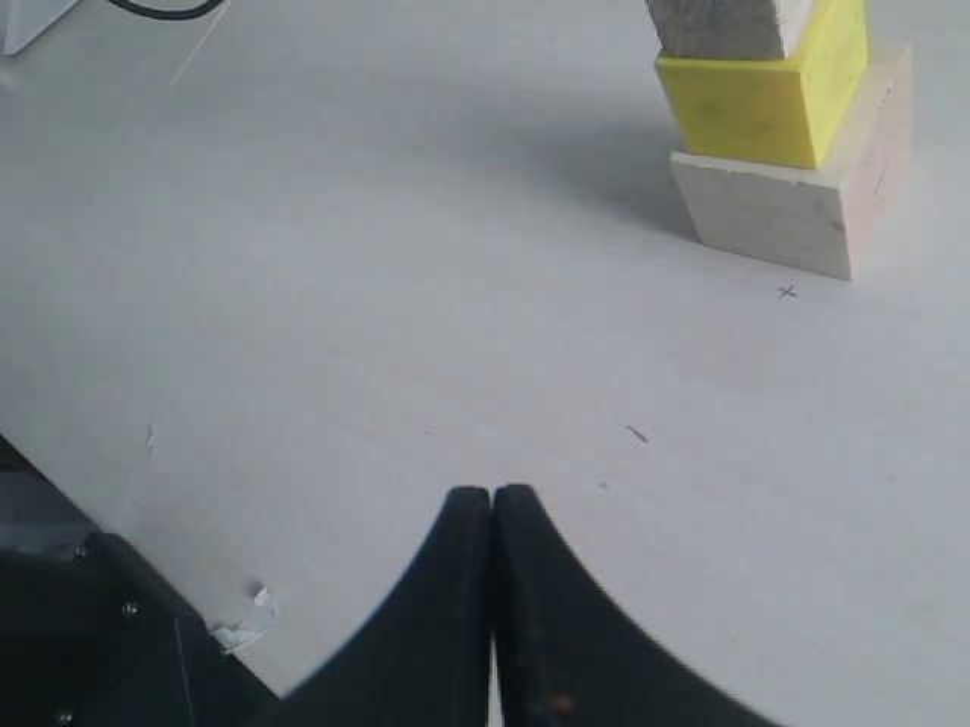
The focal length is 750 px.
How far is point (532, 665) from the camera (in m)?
0.071
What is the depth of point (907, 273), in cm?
36.6
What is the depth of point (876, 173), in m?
0.348
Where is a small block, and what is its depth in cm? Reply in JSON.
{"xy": [702, 29], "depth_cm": 28.8}
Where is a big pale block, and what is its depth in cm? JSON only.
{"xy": [796, 218], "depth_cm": 35.0}
